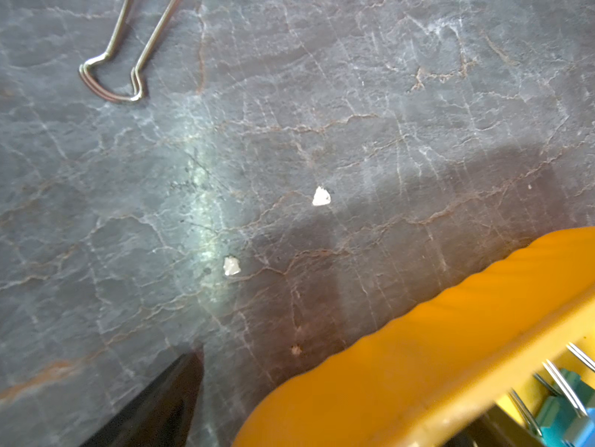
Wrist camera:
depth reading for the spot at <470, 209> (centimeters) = 13
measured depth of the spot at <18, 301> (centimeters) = 9
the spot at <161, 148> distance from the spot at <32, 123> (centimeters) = 4
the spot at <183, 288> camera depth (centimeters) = 10
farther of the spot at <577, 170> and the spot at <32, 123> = spot at <577, 170>
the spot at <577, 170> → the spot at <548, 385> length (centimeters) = 12
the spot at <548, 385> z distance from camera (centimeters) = 12
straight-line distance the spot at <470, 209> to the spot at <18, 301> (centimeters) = 20
